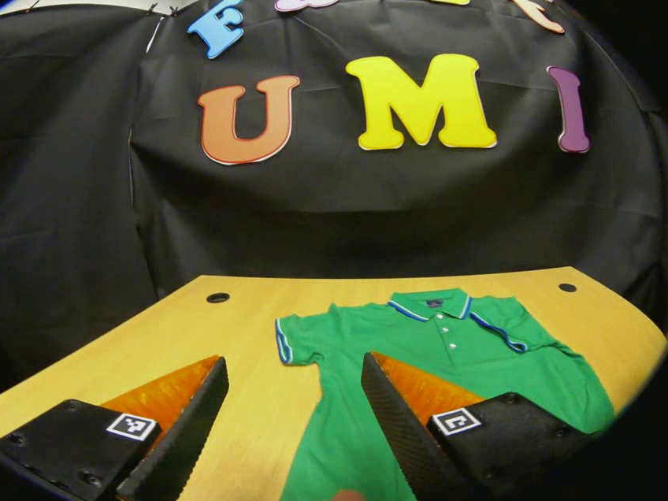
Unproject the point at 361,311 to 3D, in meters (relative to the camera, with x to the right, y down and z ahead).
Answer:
(0.051, 0.124, 0.438)

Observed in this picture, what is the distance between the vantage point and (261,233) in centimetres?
64.4

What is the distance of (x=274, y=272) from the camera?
67.7 centimetres

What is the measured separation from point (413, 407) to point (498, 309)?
1.376ft

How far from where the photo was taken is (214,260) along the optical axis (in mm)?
692

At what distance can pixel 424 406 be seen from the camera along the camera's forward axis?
0.251ft

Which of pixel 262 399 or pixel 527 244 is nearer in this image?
pixel 262 399

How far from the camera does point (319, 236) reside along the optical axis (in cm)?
62.1

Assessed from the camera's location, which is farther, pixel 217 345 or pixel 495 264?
pixel 495 264

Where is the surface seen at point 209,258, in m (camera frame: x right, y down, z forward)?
(-0.374, 0.031, 0.692)

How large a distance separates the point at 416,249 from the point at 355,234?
155 millimetres

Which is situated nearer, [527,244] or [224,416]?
[224,416]

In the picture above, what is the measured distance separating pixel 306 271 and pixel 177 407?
0.597 metres

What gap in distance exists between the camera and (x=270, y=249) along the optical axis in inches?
25.81

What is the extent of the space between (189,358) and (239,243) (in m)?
0.414

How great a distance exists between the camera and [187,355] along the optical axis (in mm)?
319

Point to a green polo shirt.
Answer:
[436, 350]

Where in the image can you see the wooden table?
(176, 335)

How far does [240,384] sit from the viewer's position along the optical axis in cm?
27.3
